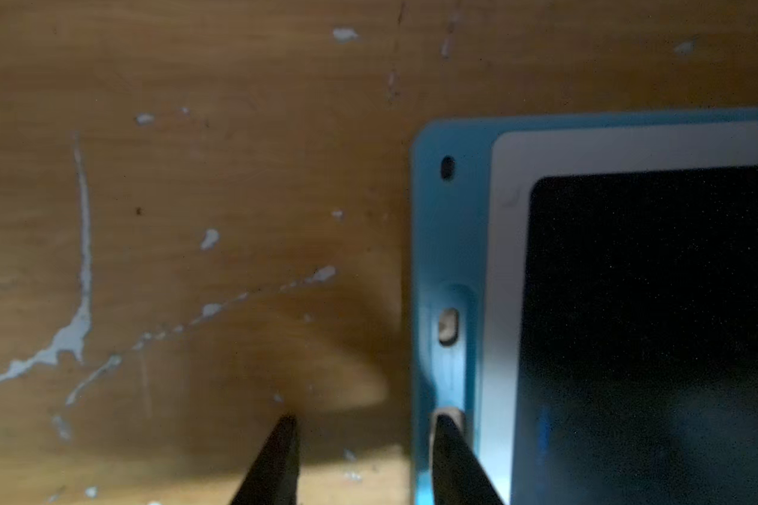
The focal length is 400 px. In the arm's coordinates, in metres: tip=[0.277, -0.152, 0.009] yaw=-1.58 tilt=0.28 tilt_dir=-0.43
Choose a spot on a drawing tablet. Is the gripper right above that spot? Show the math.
Drawing tablet: pixel (670, 310)
Going straight down, the gripper lands at: (354, 424)
Gap right in the picture ~ 0.074 m
Gap up in the picture ~ 0.027 m
Picture right, in the arm's axes = (cos(yaw), sin(yaw)) = (cos(-1.58), sin(-1.58)) = (-0.009, -1.000)
Picture up, in the arm's axes = (-sin(yaw), cos(yaw)) = (1.000, -0.009)
Move = gap right * picture right + gap up * picture up = 0.074 * (-0.009, -1.000) + 0.027 * (1.000, -0.009) = (0.026, -0.074) m
Target = tip + move = (0.277, -0.152) + (0.026, -0.074) = (0.303, -0.226) m
Distance to move = sqrt(0.026**2 + (-0.074)**2) = 0.078 m
Lined up (within 0.02 m)? 0.078 >= 0.02, so no
